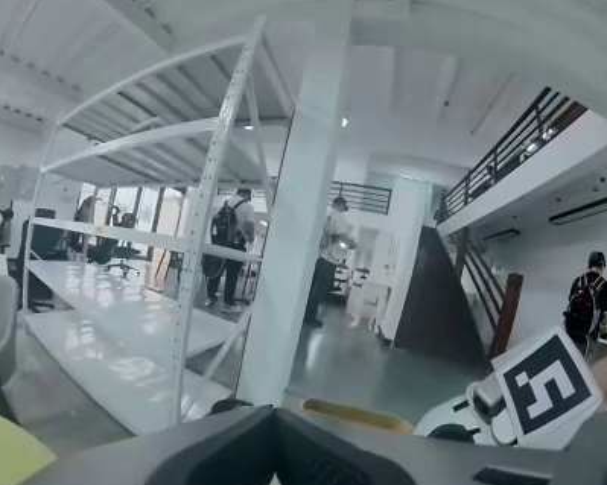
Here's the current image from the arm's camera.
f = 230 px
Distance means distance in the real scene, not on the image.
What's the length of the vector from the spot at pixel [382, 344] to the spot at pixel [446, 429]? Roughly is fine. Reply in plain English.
A straight line from the spot at pixel [382, 344] to the spot at pixel [446, 429] would be 3.1 metres long.
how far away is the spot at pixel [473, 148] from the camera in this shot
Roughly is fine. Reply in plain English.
In camera coordinates, the spot at pixel [473, 148] has a depth of 5.9 metres.
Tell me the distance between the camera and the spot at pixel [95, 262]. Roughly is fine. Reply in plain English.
The camera is separated from the spot at pixel [95, 262] by 2.5 metres.
